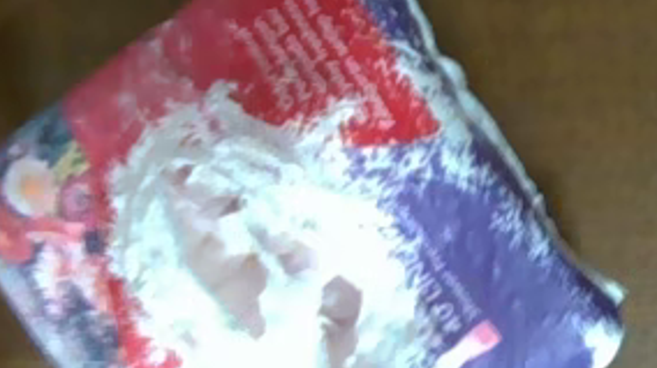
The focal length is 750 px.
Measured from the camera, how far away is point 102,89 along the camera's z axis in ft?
0.62

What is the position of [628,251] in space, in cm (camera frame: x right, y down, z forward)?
(9.2, 2.1, 22.0)

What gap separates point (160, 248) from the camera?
186 millimetres

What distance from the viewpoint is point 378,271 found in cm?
17.7

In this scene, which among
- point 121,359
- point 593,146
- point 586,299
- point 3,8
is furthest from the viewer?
point 3,8

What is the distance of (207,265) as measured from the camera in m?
0.18

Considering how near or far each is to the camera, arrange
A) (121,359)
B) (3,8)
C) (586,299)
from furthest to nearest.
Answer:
(3,8) → (121,359) → (586,299)

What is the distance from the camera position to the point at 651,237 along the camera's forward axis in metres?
0.22

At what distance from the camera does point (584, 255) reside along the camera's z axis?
0.732 feet

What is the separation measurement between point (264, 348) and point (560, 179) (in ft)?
0.34

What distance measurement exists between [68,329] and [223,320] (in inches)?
1.54

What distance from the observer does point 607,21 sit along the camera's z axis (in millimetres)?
217

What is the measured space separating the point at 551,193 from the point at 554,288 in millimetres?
60

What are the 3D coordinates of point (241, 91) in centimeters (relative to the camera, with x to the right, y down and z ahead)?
(-1.9, -2.2, 18.1)

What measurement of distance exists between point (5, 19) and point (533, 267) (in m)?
0.19

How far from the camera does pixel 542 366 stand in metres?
0.17

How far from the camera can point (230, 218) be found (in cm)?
18.2

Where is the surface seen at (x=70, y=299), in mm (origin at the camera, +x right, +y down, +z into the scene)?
(-60, 27, 194)

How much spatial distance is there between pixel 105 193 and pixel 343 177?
5.6cm

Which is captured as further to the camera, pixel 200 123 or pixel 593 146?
pixel 593 146

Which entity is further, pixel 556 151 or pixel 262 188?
pixel 556 151

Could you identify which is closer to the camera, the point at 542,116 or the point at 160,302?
the point at 160,302
